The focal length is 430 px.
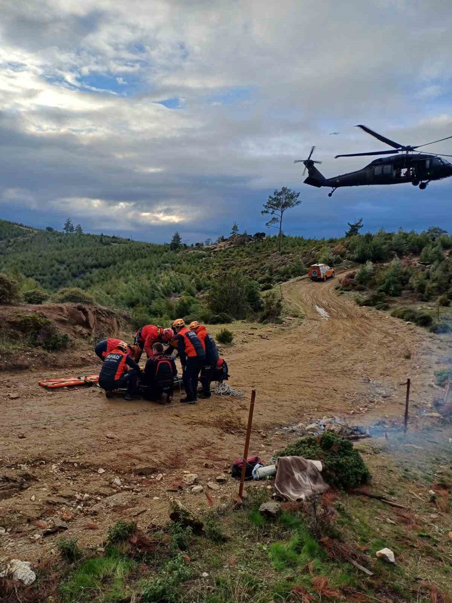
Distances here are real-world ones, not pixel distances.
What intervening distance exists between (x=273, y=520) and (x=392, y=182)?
13749 millimetres

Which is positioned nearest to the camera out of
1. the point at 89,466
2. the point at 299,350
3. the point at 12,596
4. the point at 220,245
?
the point at 12,596

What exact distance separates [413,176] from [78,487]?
14.8 meters

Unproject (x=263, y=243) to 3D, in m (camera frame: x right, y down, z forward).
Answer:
(5.83, -9.00, 67.12)

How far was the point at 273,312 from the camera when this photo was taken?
2367 centimetres

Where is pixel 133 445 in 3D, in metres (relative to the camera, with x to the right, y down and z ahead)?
(-1.56, 2.41, 7.23)

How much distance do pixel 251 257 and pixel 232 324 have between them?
131ft

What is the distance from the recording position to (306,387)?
40.8 ft

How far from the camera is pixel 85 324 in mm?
13750

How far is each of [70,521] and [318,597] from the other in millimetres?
2819

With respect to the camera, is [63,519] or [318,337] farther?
[318,337]

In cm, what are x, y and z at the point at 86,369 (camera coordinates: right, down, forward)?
(-366, 177, 1129)

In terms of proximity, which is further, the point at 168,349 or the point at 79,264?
the point at 79,264

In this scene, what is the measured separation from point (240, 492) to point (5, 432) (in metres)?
3.91

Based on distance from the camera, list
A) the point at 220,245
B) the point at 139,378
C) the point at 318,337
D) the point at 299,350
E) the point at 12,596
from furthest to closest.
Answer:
1. the point at 220,245
2. the point at 318,337
3. the point at 299,350
4. the point at 139,378
5. the point at 12,596

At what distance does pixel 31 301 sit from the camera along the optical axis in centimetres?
1413

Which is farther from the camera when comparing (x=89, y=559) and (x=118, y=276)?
(x=118, y=276)

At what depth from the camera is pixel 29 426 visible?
23.8ft

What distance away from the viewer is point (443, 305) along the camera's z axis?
27.0 m

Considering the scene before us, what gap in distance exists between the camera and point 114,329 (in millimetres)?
14609

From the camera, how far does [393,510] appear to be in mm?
6461

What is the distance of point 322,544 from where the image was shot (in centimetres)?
517

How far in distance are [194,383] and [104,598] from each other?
609 cm
